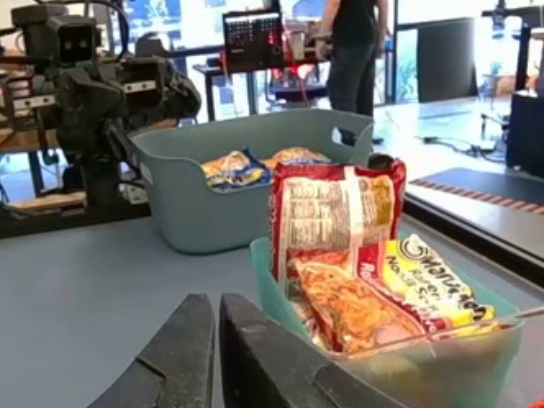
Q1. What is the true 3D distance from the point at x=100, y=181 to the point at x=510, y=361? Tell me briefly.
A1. About 0.570 m.

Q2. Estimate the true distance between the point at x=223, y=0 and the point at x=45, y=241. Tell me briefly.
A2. 4.337 m or so.

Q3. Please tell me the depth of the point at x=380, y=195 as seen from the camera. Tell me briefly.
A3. 0.441 m or so.

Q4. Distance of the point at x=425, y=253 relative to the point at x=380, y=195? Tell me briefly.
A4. Looks like 0.059 m.

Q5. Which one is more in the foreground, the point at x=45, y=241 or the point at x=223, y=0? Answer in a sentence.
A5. It's the point at x=45, y=241.

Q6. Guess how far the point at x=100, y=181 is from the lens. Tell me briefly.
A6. 0.743 m from the camera.

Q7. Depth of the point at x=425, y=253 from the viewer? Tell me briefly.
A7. Maybe 0.408 m.

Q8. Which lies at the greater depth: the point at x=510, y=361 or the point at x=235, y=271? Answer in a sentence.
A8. The point at x=235, y=271 sits farther back.

